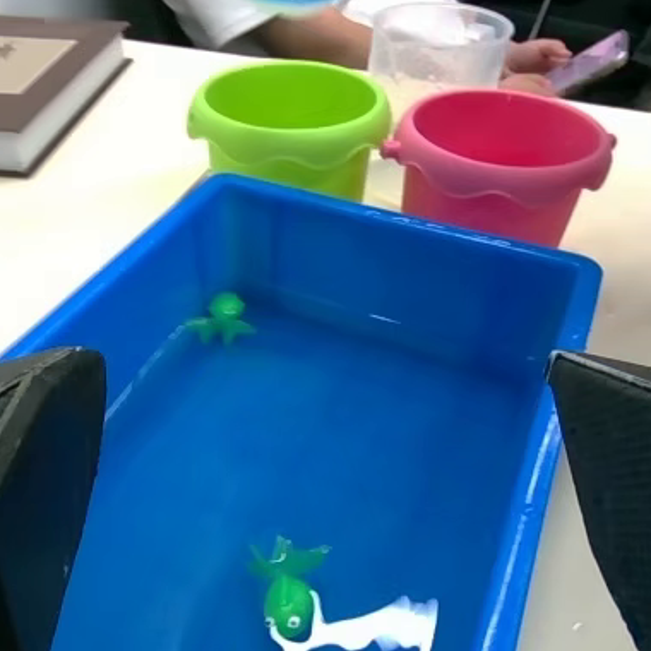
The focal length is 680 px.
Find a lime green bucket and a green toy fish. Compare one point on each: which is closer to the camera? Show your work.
Lime green bucket: at (319, 141), depth ≈ 34.3 cm
Green toy fish: at (288, 603), depth ≈ 23.5 cm
Depths: 23.5 < 34.3
Closer to the camera: green toy fish
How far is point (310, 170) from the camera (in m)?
0.347
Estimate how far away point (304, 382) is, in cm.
33.3
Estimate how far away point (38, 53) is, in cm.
61.1
